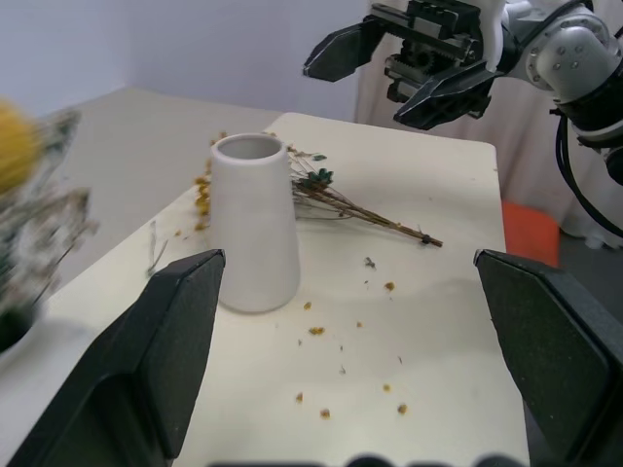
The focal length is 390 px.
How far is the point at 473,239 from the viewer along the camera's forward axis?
1.416 ft

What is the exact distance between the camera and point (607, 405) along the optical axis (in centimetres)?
6.1

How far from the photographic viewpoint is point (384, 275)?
37.6 centimetres

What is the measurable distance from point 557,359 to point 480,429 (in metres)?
0.22

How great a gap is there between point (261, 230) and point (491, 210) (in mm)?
335

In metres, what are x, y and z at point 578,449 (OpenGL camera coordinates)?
(0.047, -0.037, -0.066)

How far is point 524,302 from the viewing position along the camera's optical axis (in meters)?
0.08

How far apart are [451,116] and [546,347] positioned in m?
0.19

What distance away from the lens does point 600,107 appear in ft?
0.95

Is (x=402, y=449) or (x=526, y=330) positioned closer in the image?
(x=526, y=330)

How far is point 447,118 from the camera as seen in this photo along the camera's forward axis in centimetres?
23.2

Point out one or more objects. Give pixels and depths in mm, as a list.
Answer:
- golden-yellow bouquet [332, 197]: 446 mm

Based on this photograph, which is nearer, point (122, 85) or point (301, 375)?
point (301, 375)

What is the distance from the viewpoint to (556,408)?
0.07 m

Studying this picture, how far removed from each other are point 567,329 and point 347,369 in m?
0.23

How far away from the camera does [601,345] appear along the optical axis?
0.200 ft

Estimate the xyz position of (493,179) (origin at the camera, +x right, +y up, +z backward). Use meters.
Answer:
(0.268, 0.083, -0.564)

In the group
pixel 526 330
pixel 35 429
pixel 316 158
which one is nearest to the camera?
pixel 35 429
